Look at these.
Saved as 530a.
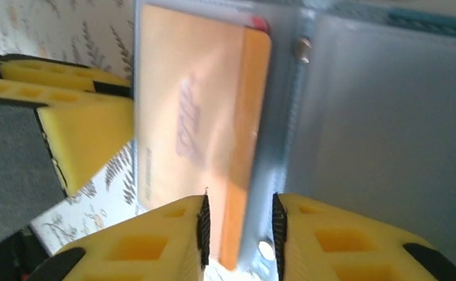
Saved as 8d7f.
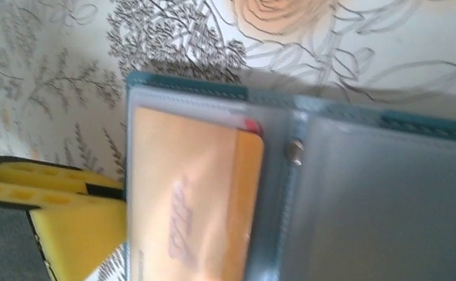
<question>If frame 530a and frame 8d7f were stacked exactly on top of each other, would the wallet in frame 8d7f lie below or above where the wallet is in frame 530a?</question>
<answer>Below.</answer>
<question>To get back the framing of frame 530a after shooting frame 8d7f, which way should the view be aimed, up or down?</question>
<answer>Down.</answer>
